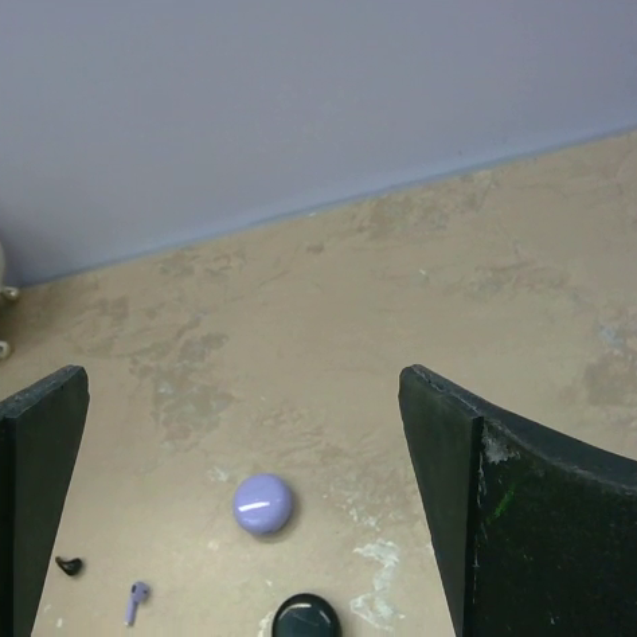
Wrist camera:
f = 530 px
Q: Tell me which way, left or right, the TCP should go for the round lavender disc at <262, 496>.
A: right
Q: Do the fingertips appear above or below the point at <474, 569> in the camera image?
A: above
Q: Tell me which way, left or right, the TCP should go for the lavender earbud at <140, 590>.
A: left
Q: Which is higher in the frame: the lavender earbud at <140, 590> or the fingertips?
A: the fingertips
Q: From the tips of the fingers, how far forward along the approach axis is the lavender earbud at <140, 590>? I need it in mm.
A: ~16 millimetres
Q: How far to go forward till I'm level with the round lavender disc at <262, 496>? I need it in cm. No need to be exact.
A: ~8 centimetres
